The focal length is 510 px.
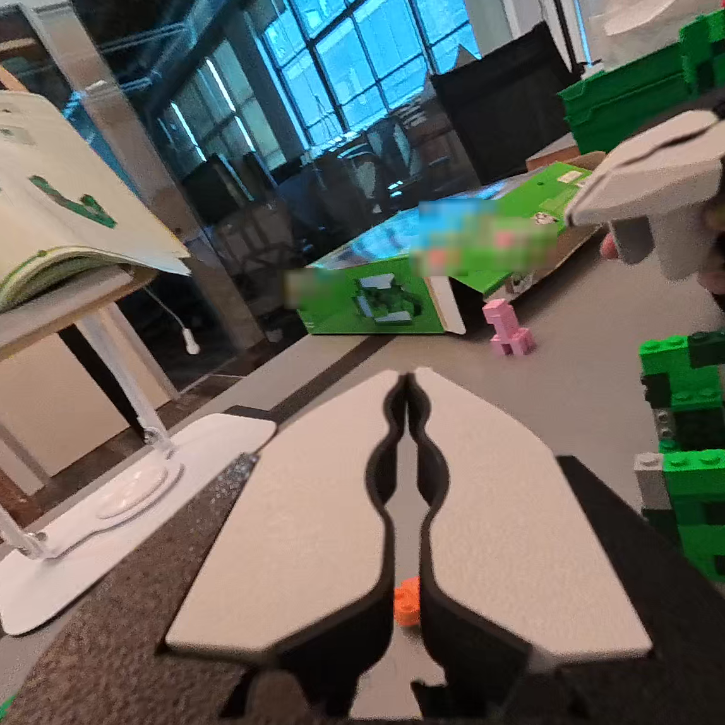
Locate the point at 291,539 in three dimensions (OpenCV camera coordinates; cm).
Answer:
(-1.0, 2.8, 7.7)

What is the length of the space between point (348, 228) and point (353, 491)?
13.530 feet

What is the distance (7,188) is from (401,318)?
0.31 m

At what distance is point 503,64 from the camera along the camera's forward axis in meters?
1.58

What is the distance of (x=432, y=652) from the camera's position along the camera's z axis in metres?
0.07

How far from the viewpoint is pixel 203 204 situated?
432.2cm

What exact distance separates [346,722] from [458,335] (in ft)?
1.35

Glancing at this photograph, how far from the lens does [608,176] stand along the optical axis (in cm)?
21.7

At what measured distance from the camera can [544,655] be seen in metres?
0.06

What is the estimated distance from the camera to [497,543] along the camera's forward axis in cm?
7.4

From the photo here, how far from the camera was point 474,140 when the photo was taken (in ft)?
5.03

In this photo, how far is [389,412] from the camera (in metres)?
0.11

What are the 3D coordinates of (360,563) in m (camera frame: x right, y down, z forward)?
(0.000, 0.030, 0.072)

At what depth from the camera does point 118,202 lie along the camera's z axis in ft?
1.57

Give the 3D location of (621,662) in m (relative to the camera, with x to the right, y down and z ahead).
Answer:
(0.032, 0.037, 0.057)
